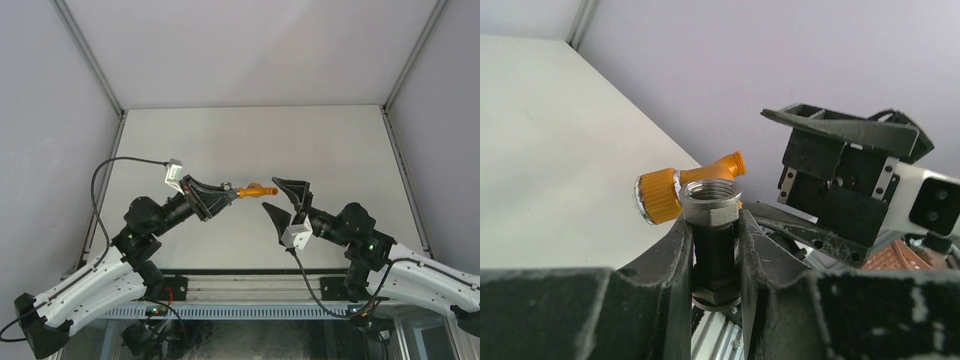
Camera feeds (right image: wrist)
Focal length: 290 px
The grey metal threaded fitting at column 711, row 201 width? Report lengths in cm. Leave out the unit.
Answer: 2.4
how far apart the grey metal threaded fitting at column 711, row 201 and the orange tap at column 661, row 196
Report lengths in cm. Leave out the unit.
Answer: 9.3
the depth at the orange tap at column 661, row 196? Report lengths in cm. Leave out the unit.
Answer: 20.2
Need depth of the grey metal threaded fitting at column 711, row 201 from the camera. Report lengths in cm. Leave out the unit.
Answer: 11.6
